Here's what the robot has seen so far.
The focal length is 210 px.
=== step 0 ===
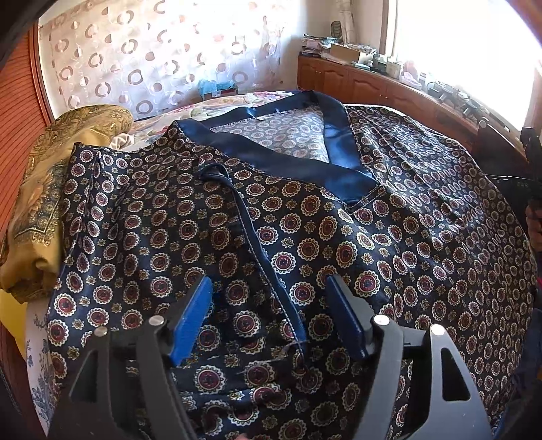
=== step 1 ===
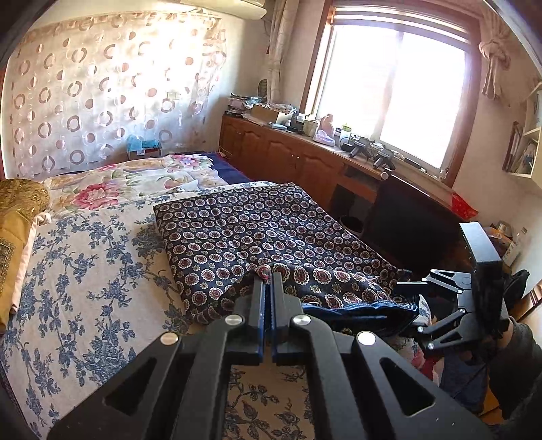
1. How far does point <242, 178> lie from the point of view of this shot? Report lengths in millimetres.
about 1211 millimetres
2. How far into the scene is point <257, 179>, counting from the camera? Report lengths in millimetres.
about 1883 millimetres
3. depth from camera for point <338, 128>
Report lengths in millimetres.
about 1486 millimetres
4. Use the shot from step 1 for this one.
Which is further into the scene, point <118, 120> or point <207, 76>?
point <207, 76>
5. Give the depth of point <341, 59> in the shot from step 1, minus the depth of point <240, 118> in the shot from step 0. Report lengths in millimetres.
1109 millimetres
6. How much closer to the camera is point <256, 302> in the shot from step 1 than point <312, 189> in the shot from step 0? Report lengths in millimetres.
73 millimetres
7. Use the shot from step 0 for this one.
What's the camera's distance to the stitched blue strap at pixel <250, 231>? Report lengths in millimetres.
about 141 millimetres
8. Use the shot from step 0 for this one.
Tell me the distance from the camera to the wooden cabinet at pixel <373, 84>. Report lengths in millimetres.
about 1108 millimetres
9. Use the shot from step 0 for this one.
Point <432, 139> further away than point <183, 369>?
yep
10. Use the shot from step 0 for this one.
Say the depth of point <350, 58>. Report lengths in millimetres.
about 1191 millimetres
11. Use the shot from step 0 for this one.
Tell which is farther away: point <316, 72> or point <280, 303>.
point <316, 72>
